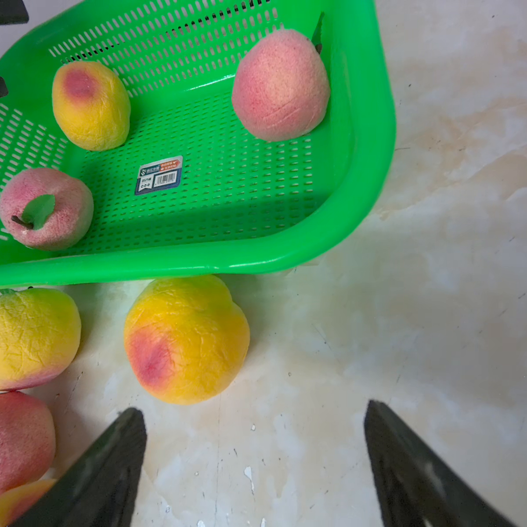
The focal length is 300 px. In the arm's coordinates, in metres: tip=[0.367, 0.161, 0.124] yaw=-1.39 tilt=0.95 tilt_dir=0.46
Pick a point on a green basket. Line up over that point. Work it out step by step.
Green basket: at (265, 203)
Going straight down, the gripper lands at: (315, 414)
Error right in the image ≈ -0.030 m
Error up in the image ≈ 0.151 m
Image right, in the arm's axes = (cos(yaw), sin(yaw)) = (cos(-1.39), sin(-1.39)) = (0.180, -0.984)
Image up, in the arm's axes = (-sin(yaw), cos(yaw)) = (0.984, 0.180)
Move = error right × image right + error up × image up = -0.030 × (0.180, -0.984) + 0.151 × (0.984, 0.180) = (0.143, 0.057) m
New position = tip + move = (0.367, 0.161) + (0.143, 0.057) = (0.510, 0.218) m
Distance to move = √(0.143² + 0.057²) = 0.154 m
Lined up before the move (within 0.02 m)? 0.154 ≥ 0.02, so no
